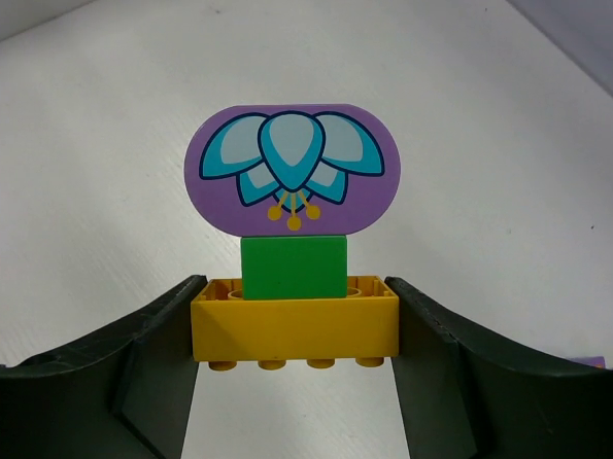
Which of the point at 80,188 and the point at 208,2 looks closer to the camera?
the point at 80,188

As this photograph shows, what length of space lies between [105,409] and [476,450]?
0.066m

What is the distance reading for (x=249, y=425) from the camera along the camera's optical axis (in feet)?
0.874

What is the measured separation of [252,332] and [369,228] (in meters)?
0.221

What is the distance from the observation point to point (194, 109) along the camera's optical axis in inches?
13.36

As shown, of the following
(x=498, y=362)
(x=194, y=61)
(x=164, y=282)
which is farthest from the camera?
(x=194, y=61)

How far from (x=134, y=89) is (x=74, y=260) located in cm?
15.3

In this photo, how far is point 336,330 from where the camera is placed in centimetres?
12.2

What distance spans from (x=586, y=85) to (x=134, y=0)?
0.459 meters

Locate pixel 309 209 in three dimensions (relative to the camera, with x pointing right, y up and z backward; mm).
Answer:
(1, 6, -119)

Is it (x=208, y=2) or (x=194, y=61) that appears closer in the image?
(x=194, y=61)

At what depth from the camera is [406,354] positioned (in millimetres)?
117

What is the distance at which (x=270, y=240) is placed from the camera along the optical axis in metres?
0.120

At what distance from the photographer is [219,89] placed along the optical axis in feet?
1.150

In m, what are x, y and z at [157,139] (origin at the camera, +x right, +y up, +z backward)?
(-0.121, 0.073, -0.324)

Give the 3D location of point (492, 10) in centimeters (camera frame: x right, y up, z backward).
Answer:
(20.2, 23.8, -44.2)

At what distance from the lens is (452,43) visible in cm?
41.6

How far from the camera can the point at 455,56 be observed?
411 millimetres

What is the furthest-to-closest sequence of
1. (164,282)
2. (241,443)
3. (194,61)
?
1. (194,61)
2. (164,282)
3. (241,443)

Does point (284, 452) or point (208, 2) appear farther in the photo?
point (208, 2)

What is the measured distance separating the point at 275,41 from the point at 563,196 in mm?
301

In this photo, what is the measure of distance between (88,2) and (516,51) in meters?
0.423

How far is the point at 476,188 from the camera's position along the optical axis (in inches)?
14.19
